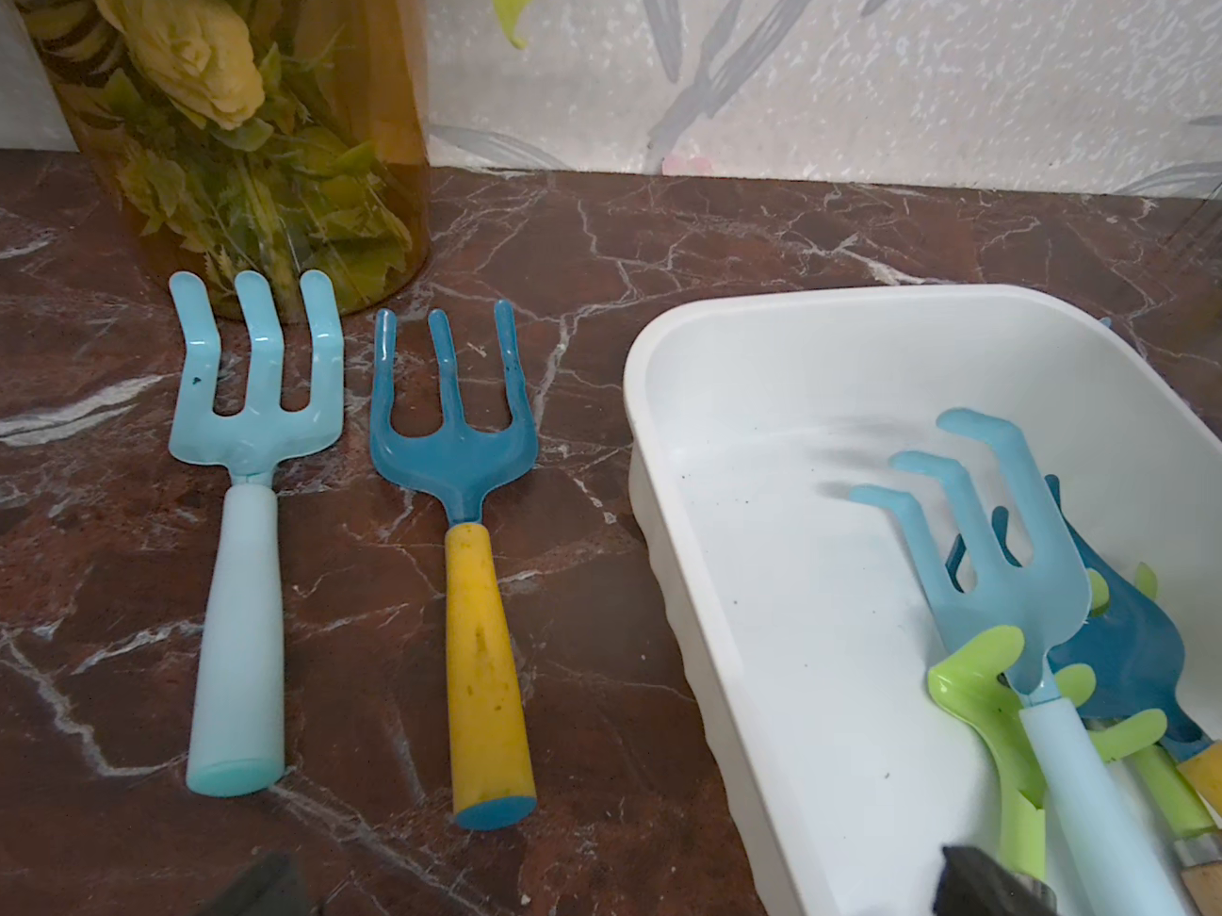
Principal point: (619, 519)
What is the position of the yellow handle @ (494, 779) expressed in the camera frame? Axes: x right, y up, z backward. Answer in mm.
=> [-38, -73, -192]
